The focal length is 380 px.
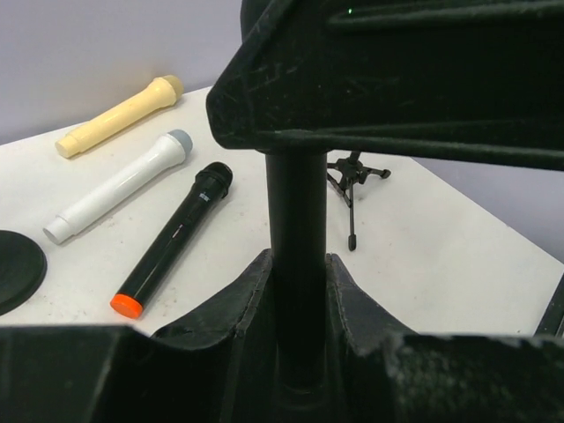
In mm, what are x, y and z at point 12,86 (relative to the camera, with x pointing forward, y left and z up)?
(545, 361, 168)

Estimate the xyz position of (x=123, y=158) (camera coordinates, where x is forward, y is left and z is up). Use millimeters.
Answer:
(594, 235, 80)

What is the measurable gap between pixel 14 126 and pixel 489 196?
79.3 cm

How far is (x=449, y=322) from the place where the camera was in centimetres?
48.8

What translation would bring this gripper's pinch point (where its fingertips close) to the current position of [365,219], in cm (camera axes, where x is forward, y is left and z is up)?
(44.4, -12.4, 0.6)

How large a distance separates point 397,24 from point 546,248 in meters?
0.761

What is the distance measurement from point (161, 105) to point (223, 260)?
0.324m

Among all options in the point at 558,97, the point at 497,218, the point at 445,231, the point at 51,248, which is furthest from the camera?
the point at 497,218

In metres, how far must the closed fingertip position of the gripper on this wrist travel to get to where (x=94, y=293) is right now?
0.372

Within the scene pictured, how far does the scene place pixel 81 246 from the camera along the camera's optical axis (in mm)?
481

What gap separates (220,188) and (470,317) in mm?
385

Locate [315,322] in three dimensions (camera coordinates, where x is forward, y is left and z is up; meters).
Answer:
(0.079, -0.007, -0.023)

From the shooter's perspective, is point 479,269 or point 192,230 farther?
point 479,269

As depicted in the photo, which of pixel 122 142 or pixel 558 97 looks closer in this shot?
pixel 558 97

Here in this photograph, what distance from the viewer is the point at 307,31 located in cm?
7.2

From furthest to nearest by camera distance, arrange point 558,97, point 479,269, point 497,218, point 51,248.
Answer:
point 497,218 → point 479,269 → point 51,248 → point 558,97

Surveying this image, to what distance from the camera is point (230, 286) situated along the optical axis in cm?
10.4

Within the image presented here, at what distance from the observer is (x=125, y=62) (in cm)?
63.2

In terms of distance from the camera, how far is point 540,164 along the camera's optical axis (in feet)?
0.198

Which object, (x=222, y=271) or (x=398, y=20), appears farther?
(x=222, y=271)

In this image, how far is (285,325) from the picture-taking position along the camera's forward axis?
9.7 centimetres

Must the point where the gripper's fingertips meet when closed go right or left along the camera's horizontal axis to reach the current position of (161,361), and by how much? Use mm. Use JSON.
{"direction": "left", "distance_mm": 19}

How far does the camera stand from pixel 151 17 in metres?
0.613

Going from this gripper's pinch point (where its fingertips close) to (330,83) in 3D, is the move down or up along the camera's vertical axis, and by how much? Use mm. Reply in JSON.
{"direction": "up", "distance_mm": 44}

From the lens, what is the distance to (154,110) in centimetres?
66.9

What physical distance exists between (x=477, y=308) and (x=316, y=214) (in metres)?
0.503

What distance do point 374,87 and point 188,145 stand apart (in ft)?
1.794
